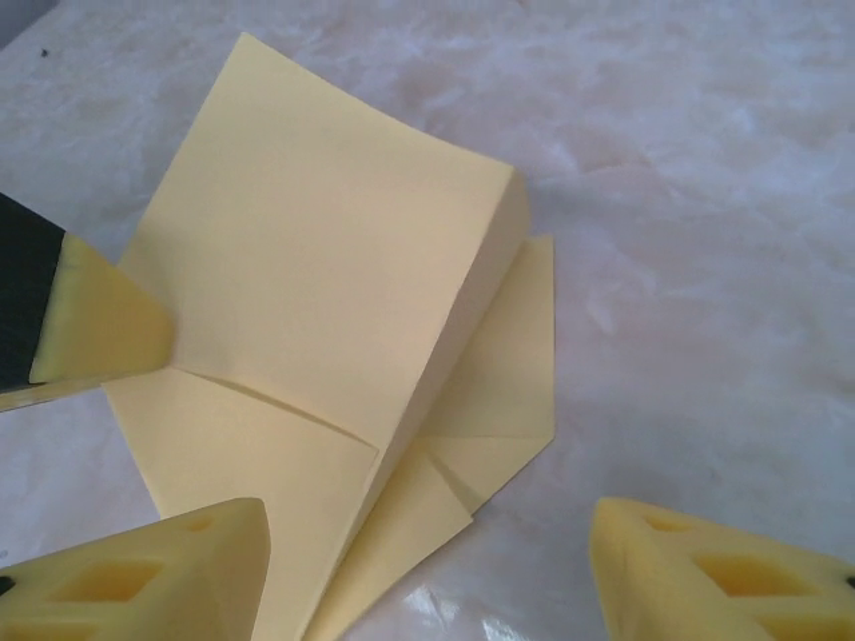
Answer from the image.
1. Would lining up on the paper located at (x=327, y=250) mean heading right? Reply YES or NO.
NO
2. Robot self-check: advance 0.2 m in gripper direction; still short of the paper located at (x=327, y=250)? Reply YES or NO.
NO
